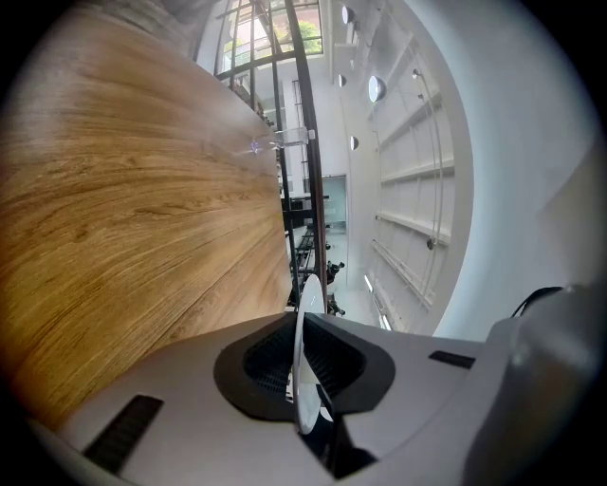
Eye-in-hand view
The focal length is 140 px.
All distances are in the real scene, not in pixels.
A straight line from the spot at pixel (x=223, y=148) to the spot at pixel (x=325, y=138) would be 562.6 cm long.
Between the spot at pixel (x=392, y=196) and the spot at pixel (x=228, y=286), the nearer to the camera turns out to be the spot at pixel (x=228, y=286).
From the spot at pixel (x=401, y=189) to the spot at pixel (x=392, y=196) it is 56.6 cm.
